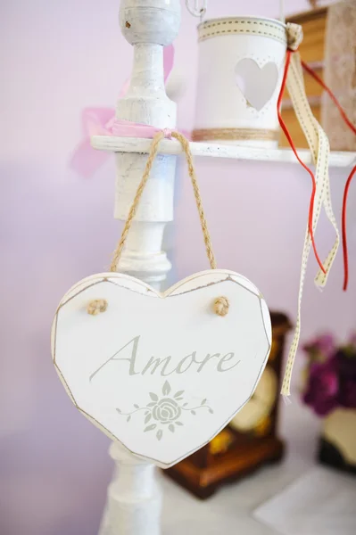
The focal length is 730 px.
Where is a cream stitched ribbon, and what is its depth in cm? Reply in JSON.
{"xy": [321, 185], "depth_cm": 51.9}
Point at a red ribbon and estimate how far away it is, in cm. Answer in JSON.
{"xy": [298, 158], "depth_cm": 51.2}
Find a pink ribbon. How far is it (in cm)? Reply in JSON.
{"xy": [111, 127], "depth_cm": 53.6}
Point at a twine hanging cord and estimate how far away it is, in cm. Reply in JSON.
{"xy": [117, 253], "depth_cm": 46.6}
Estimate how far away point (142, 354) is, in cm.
45.9
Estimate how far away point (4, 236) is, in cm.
59.3
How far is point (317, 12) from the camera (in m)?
0.672
